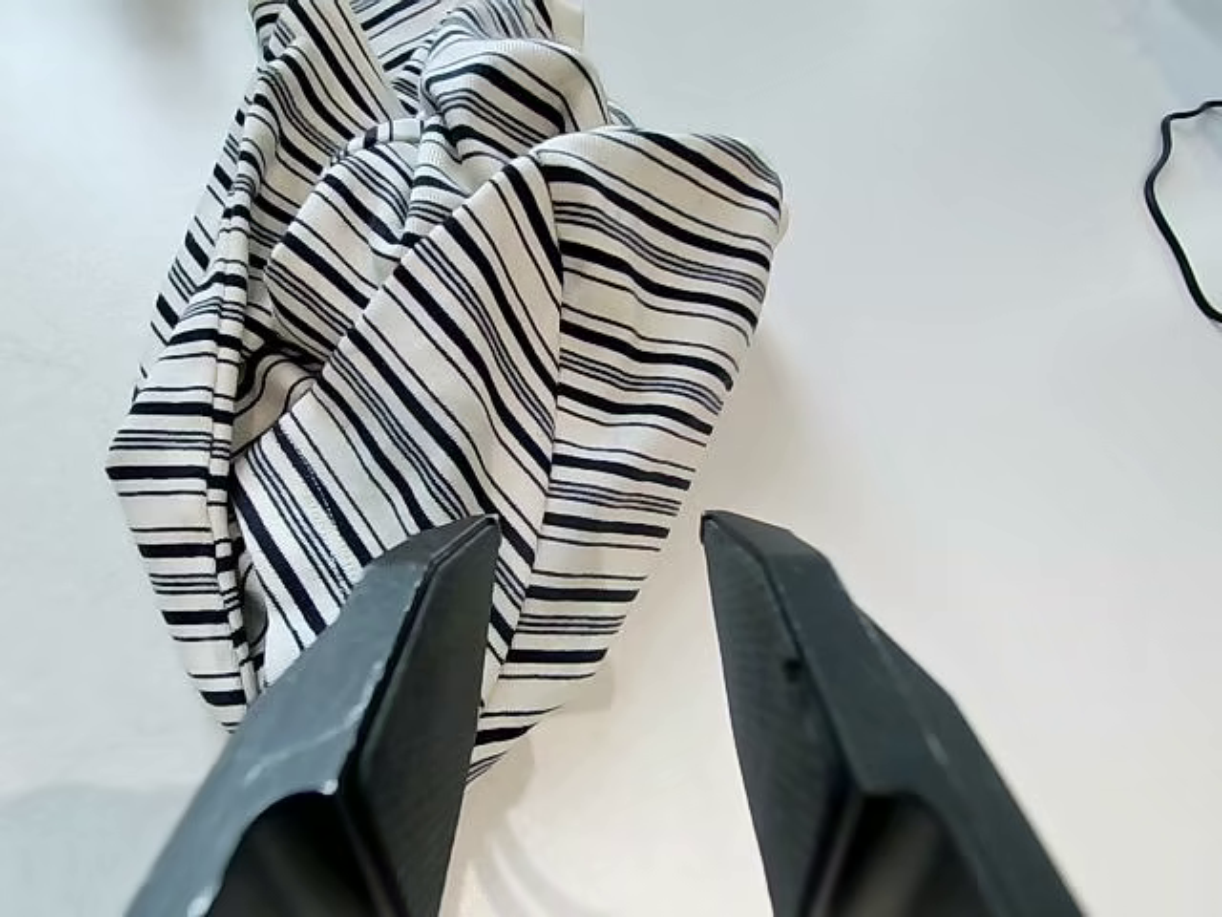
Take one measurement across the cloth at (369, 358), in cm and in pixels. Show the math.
Real span: about 16.7 cm
Edges: (161, 293), (697, 462)
Apparent span = sqrt((697 - 161)^2 + (462 - 293)^2) = 562 px
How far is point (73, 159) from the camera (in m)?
0.19
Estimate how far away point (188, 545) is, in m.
0.14
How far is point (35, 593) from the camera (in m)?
0.15
